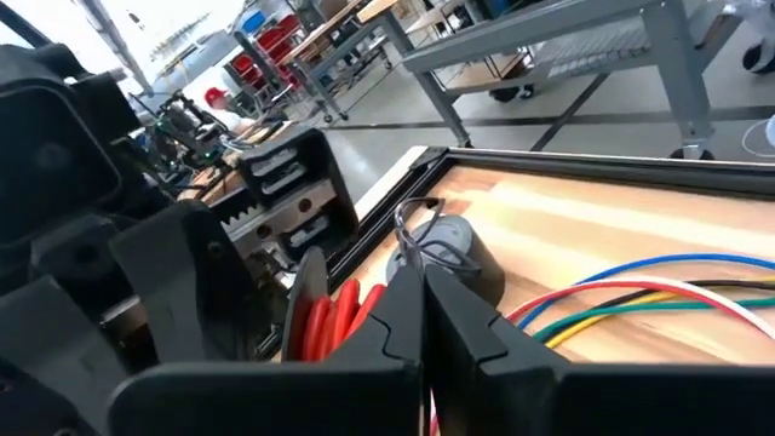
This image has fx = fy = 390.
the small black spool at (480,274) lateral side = Right.
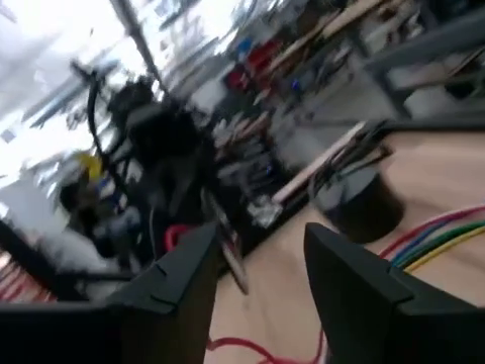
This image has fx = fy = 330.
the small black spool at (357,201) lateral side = Right.
